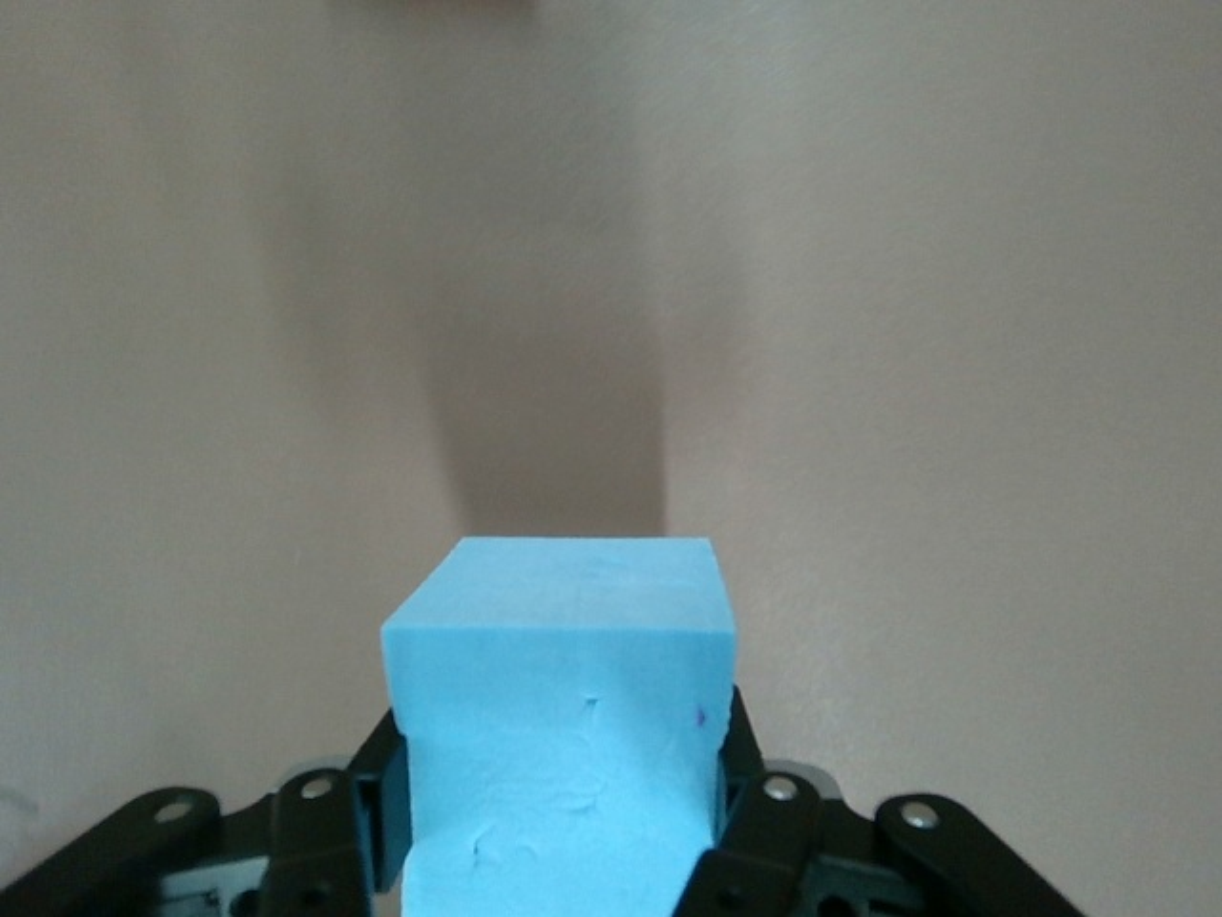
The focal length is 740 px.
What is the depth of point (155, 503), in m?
0.251
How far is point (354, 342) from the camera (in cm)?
23.7
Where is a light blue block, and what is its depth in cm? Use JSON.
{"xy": [562, 667], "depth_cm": 12.7}
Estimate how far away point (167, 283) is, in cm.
23.7
